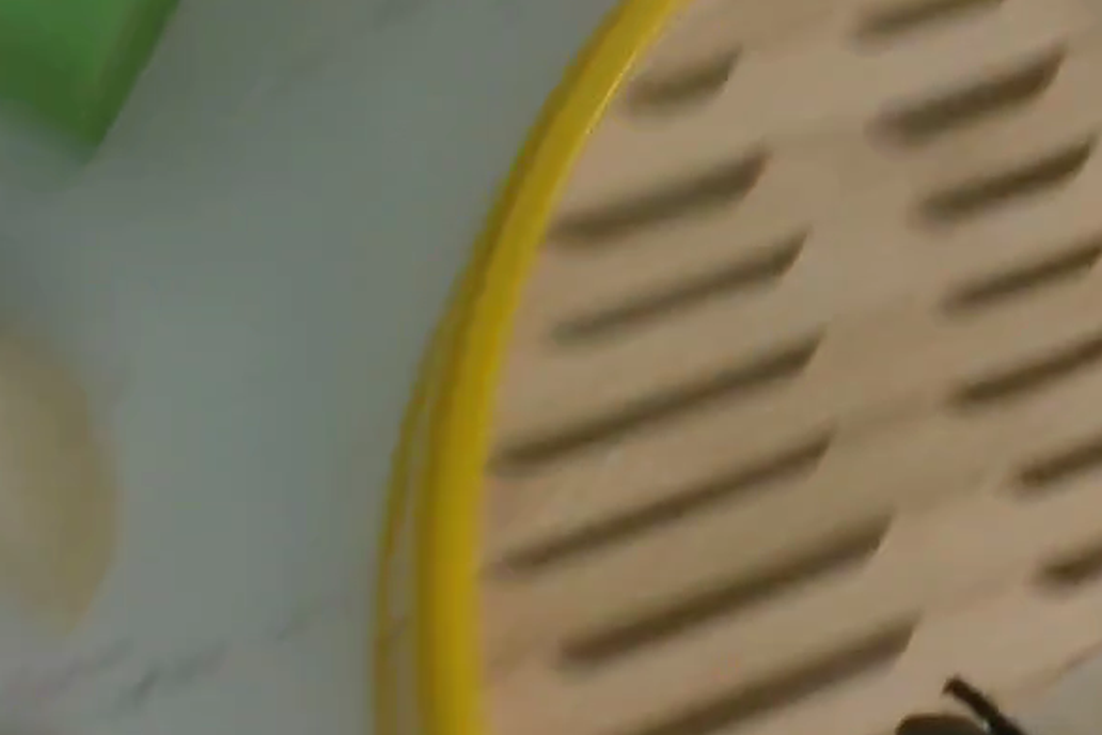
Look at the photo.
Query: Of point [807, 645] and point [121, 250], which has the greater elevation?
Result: point [807, 645]
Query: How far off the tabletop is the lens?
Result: approximately 266 mm
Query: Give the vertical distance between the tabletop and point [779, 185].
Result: approximately 30 mm
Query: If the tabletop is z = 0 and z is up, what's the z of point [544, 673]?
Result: approximately 34 mm
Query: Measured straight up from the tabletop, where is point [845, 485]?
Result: approximately 33 mm
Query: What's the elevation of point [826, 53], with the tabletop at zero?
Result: approximately 31 mm
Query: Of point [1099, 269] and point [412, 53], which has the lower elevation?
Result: point [412, 53]
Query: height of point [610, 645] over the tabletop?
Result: approximately 32 mm
